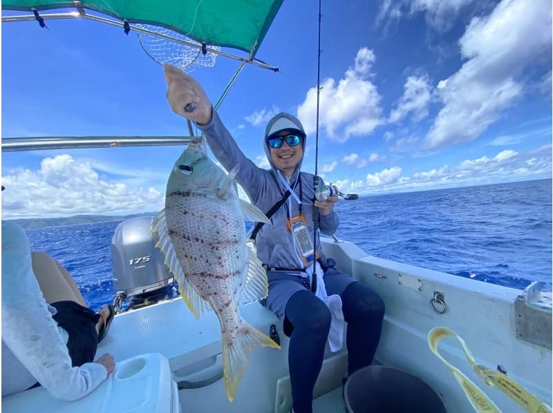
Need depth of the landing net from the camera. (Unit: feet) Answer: Close to 5.2 feet.
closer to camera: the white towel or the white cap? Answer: The closer one is the white towel.
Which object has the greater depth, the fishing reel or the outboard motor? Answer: the outboard motor
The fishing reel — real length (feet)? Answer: I'd guess 0.7 feet.
